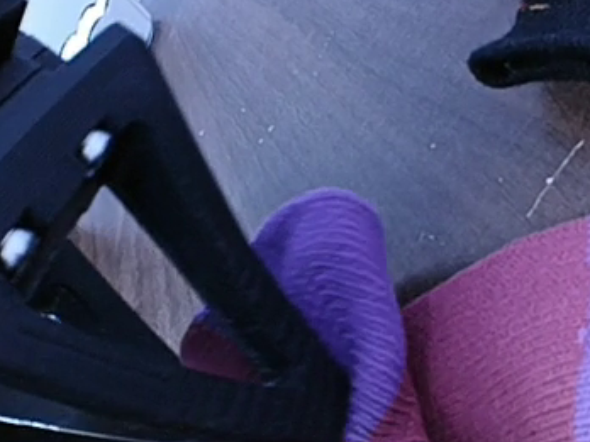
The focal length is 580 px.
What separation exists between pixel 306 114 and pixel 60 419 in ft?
0.43

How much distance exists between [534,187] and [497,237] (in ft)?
0.04

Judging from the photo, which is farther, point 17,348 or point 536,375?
point 536,375

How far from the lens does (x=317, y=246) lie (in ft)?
0.34

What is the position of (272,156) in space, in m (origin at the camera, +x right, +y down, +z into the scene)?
(-0.008, -0.021, 0.188)

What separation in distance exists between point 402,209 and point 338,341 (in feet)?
0.14

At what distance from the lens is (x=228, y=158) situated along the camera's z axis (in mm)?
215

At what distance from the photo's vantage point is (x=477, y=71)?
0.10m

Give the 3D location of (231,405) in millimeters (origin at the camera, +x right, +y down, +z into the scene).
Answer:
(-10, 28, 84)

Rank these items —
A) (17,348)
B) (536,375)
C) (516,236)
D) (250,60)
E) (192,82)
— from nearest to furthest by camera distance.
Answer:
(17,348)
(536,375)
(516,236)
(250,60)
(192,82)

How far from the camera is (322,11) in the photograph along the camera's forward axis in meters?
0.20

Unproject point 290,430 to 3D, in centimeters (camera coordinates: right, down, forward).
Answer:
(-0.1, 3.4, 8.8)

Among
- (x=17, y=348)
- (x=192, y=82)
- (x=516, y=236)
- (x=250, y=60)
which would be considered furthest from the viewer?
(x=192, y=82)

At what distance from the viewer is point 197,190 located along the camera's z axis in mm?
94

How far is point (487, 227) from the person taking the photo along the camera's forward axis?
0.11m

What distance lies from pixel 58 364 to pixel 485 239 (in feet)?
0.27

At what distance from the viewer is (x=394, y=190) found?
0.449 ft

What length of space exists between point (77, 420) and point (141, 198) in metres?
0.04

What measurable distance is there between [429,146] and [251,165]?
8.1cm

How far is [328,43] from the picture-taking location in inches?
7.39

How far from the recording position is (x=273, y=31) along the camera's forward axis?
227mm

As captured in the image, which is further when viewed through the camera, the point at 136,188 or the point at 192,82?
the point at 192,82

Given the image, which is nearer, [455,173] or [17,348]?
[17,348]
